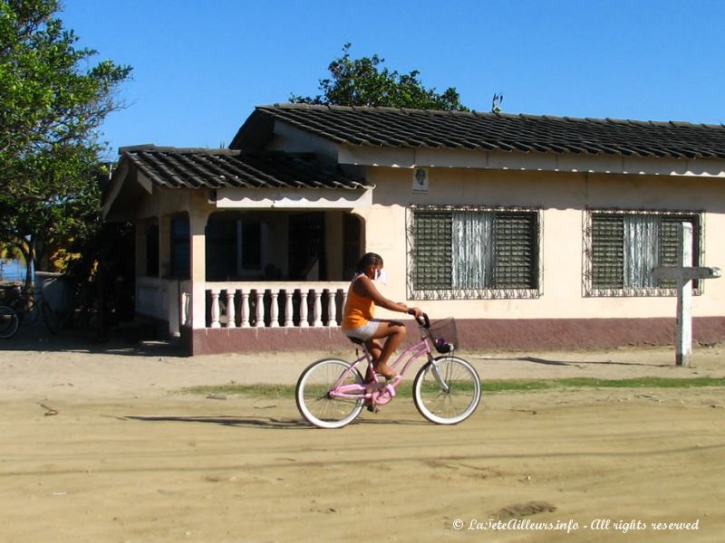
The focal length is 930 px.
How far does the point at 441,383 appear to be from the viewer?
27.9ft

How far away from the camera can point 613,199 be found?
51.0 ft

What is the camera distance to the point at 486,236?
1495 centimetres

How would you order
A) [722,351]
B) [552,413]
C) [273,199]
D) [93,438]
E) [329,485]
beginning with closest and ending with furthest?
[329,485]
[93,438]
[552,413]
[273,199]
[722,351]

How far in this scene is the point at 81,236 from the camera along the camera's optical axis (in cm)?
2089

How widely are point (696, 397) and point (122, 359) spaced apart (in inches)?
312

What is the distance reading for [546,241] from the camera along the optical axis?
49.7 feet

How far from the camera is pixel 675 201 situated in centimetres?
1593

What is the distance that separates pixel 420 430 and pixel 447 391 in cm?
48

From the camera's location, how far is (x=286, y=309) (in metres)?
13.9

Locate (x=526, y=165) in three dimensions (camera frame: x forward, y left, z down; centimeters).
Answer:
(1446, -256, -166)

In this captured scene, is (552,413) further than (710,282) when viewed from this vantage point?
No

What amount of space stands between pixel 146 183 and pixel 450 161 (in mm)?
4571

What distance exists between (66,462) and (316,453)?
188cm

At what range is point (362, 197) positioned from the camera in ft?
44.8

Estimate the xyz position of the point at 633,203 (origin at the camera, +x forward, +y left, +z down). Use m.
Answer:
(15.67, -4.59, -1.16)

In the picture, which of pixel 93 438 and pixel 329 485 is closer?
pixel 329 485

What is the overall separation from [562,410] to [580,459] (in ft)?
7.61

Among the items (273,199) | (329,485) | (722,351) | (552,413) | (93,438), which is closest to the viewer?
(329,485)

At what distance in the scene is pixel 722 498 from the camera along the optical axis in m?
6.19

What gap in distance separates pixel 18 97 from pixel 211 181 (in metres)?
4.34

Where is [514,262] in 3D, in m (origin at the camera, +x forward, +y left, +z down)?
(15.09, -2.47, -0.14)

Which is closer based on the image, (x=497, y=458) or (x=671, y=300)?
(x=497, y=458)
